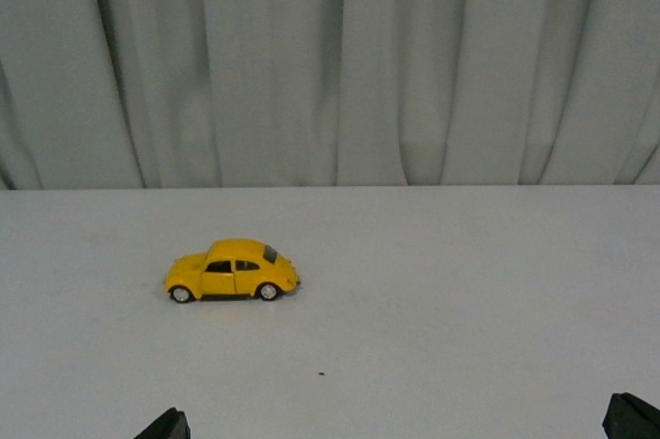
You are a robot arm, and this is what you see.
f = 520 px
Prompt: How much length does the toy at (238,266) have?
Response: 114 mm

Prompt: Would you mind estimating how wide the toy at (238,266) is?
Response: 51 mm

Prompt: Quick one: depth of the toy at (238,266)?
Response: 460 mm

